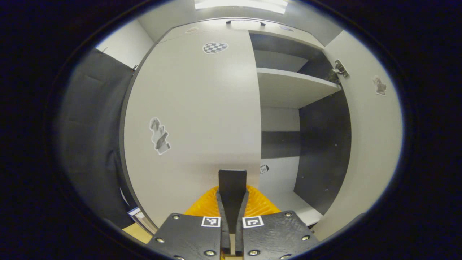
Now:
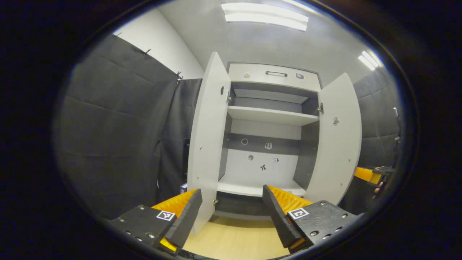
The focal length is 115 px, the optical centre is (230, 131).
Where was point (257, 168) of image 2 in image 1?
hidden
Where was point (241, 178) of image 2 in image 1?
hidden
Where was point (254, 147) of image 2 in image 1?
hidden
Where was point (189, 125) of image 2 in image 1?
hidden
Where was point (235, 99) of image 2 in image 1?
hidden
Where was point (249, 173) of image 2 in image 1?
hidden
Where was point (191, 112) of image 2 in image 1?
hidden
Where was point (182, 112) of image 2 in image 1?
hidden
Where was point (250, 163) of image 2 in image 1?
hidden
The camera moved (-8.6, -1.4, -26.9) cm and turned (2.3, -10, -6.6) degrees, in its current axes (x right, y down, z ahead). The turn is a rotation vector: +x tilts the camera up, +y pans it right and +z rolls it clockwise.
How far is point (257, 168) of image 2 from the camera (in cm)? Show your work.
Same point in image 1: hidden, so can't triangulate
Depth by eye ~ 67.3 cm
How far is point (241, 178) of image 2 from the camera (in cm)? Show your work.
Same point in image 1: hidden, so can't triangulate
Depth by eye ~ 67.4 cm
